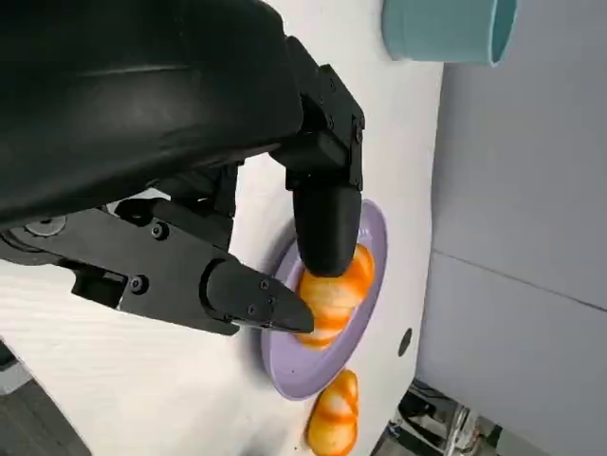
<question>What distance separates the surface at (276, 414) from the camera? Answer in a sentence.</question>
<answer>The range from the camera to the surface at (276, 414) is 37.2 cm.</answer>
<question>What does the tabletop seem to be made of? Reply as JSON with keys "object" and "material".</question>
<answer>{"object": "tabletop", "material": "light wood or wood-look laminate"}</answer>
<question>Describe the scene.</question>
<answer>A black robotic gripper reaches over a light tabletop toward a bread-like item on a purple plate. Another similar item lies on the table beside the plate, and a teal container stands near the top. A grey panel or wall is on the right.</answer>
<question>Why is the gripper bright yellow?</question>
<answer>It isn't; the gripper is black.</answer>
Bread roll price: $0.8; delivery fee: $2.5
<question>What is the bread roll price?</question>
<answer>The bread roll price is $0.8.</answer>
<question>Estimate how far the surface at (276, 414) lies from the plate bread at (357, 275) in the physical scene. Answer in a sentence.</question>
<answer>The distance from the plate bread at (357, 275) to the surface at (276, 414) is 16.7 cm.</answer>
